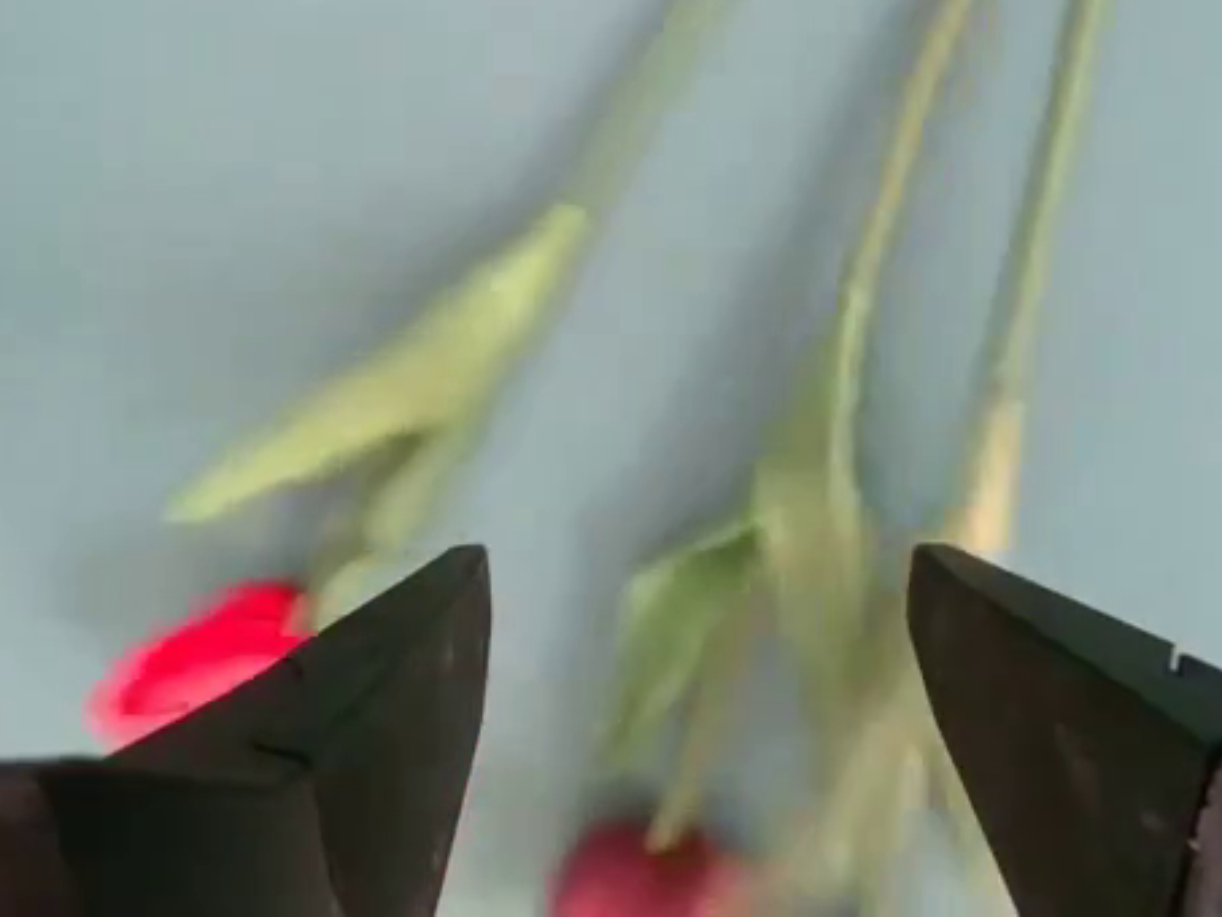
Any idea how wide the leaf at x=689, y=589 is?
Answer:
2.0 cm
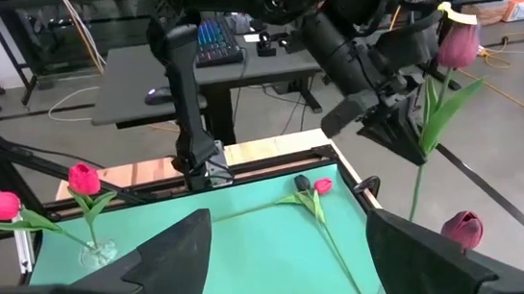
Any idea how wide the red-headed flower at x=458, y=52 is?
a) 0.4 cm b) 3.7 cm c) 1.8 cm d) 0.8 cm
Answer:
b)
